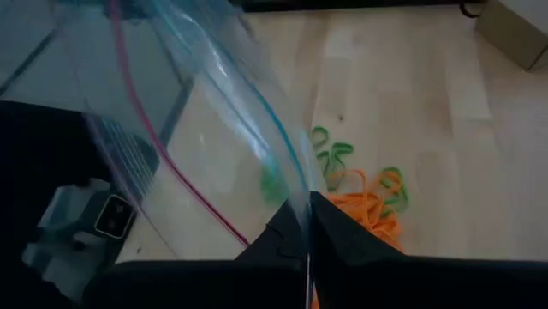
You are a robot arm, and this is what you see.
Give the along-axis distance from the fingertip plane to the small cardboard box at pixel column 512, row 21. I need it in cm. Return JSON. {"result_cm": 30}
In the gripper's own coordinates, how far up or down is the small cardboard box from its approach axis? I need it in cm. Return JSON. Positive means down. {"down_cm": -9}
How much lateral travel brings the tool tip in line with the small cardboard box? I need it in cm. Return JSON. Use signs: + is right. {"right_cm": 29}
